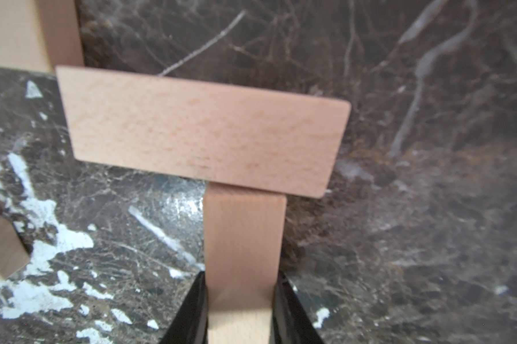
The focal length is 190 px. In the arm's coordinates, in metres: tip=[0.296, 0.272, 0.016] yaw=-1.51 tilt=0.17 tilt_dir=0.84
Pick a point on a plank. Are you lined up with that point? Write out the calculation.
Plank: at (236, 135)
Spot straight below the gripper: (240, 282)
Gap right in the image ~ 0.000 m
Gap up in the image ~ 0.070 m
Image right, in the arm's axes = (cos(yaw), sin(yaw)) = (cos(-1.51), sin(-1.51)) = (0.061, -0.998)
Image up, in the arm's axes = (-sin(yaw), cos(yaw)) = (0.998, 0.061)
Move = gap right * image right + gap up * image up = 0.000 * (0.061, -0.998) + 0.070 * (0.998, 0.061) = (0.070, 0.004) m
Goal = tip + move = (0.296, 0.272) + (0.070, 0.004) = (0.366, 0.276) m
Distance to move = sqrt(0.070**2 + 0.004**2) = 0.070 m
Lined up (within 0.02 m)? 0.070 >= 0.02, so no
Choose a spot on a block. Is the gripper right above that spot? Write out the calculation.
Block: at (244, 214)
Spot straight below the gripper: (240, 282)
Gap right in the image ~ 0.003 m
Gap up in the image ~ 0.044 m
Image right, in the arm's axes = (cos(yaw), sin(yaw)) = (cos(-1.51), sin(-1.51)) = (0.061, -0.998)
Image up, in the arm's axes = (-sin(yaw), cos(yaw)) = (0.998, 0.061)
Move = gap right * image right + gap up * image up = 0.003 * (0.061, -0.998) + 0.044 * (0.998, 0.061) = (0.044, 0.000) m
Goal = tip + move = (0.296, 0.272) + (0.044, 0.000) = (0.340, 0.272) m
Distance to move = sqrt(0.044**2 + 0.000**2) = 0.044 m
Lined up (within 0.02 m)? 0.044 >= 0.02, so no
